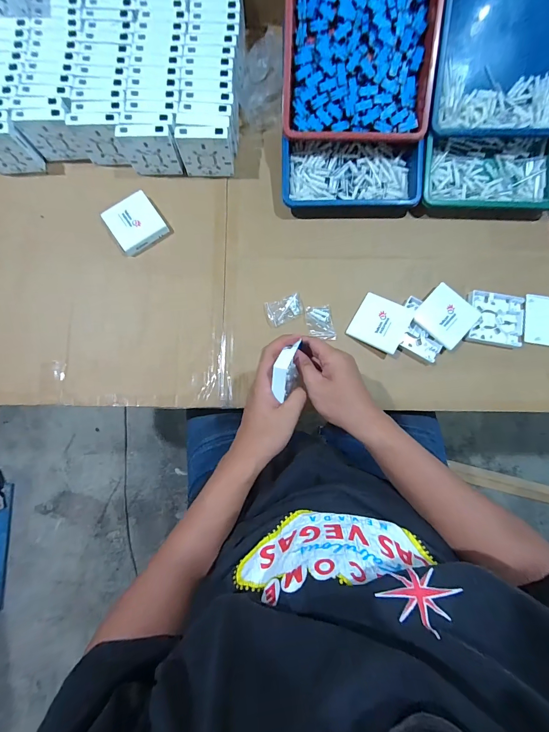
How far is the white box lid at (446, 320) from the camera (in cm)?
52.7
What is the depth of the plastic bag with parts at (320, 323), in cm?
53.8
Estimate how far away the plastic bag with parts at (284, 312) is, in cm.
54.2
